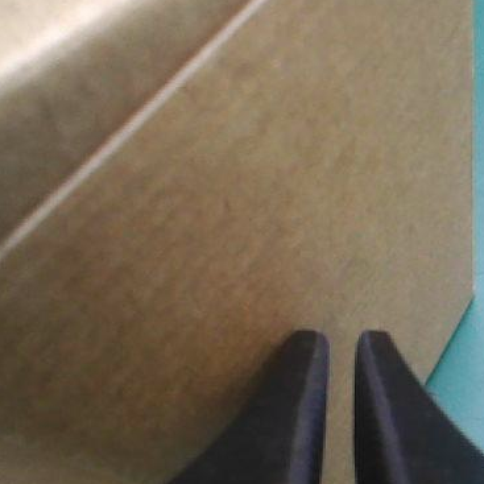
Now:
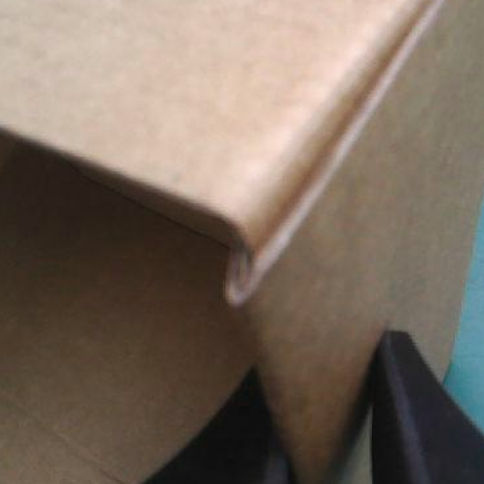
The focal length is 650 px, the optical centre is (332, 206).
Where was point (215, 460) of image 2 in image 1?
on the gripper
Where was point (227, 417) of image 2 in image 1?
on the gripper
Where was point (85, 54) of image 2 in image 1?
out of view
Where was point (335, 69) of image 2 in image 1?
moved
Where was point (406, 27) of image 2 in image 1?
moved
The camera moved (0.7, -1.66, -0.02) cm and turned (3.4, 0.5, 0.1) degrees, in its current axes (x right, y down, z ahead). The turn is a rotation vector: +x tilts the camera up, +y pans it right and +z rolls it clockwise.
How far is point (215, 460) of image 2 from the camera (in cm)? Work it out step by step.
In image 1: it moves with the camera, so can't triangulate
Estimated depth ≈ 7.7 cm
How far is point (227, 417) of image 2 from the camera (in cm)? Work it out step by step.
In image 1: it moves with the camera, so can't triangulate
Estimated depth ≈ 8.7 cm
